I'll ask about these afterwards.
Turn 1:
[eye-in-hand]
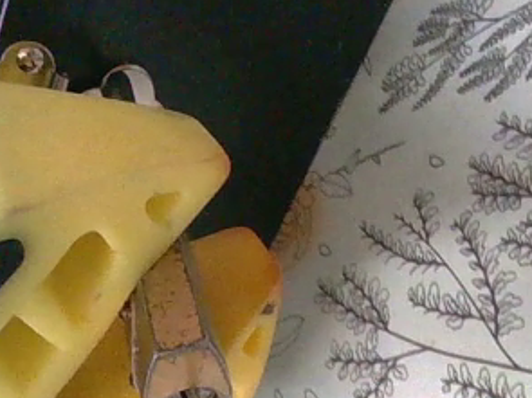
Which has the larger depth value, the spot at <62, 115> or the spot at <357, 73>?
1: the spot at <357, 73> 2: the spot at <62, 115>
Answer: 1
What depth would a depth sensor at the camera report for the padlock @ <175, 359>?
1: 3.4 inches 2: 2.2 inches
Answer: 1
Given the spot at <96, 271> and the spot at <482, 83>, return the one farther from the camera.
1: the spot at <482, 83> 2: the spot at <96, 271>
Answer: 1
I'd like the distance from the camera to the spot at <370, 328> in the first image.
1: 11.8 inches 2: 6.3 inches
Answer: 2
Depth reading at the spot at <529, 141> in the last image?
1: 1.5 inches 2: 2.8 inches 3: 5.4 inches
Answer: 3
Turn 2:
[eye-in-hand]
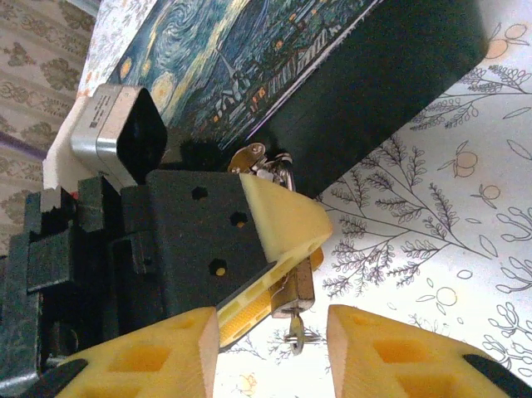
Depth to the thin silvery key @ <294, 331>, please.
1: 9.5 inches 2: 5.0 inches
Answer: 2
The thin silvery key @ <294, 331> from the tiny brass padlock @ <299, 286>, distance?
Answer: 0.9 inches
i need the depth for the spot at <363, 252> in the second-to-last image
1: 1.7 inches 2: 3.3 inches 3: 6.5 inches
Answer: 3
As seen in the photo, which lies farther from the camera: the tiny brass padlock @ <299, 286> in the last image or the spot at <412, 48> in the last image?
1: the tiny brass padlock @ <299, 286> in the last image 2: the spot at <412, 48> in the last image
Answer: 2
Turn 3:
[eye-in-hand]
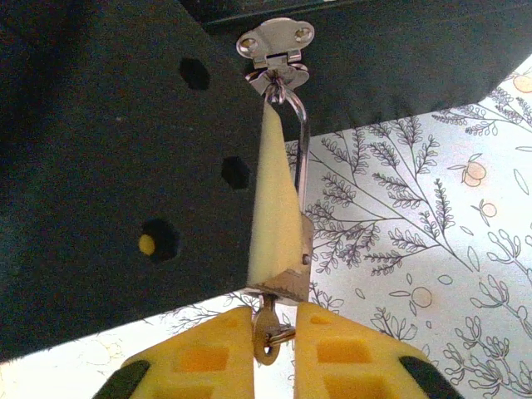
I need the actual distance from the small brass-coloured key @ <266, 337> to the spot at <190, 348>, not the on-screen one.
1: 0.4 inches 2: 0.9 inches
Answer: 2
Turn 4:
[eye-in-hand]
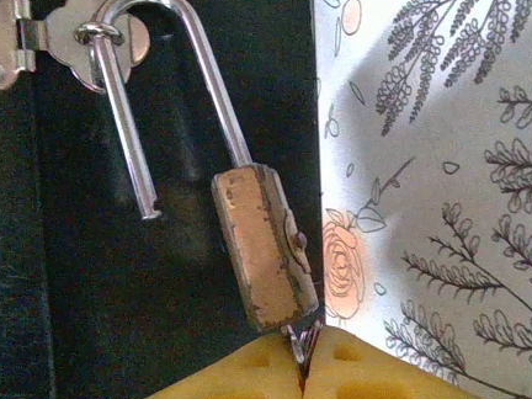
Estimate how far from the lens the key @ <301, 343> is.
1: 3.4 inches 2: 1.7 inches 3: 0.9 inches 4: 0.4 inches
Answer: 1
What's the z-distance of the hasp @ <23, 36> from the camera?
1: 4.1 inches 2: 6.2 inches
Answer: 1
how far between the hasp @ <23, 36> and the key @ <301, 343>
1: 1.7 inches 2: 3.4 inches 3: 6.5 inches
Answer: 2
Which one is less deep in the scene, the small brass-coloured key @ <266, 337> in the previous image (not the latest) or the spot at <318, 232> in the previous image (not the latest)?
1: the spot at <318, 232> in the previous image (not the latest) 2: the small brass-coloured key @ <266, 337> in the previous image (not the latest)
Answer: 2
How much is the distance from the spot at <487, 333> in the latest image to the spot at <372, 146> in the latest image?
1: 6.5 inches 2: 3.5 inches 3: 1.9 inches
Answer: 3
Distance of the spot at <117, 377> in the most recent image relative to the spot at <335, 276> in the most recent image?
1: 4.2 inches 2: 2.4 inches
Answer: 2
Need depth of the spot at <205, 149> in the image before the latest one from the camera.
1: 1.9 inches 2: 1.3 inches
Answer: 1
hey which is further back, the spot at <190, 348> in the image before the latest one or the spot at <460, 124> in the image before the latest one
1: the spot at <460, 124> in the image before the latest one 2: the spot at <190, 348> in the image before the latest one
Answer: 1
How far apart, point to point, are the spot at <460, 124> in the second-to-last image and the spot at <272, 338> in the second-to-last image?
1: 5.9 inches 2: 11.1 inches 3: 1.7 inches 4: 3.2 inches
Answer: 1
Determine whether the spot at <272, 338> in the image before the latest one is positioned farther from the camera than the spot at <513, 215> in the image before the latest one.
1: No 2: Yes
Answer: 1
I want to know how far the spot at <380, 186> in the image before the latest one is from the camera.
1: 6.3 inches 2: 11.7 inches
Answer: 1
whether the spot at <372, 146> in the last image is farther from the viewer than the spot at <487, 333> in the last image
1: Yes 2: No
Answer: 1
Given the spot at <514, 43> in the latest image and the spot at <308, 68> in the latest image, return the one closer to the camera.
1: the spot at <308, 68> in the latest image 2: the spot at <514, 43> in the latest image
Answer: 2
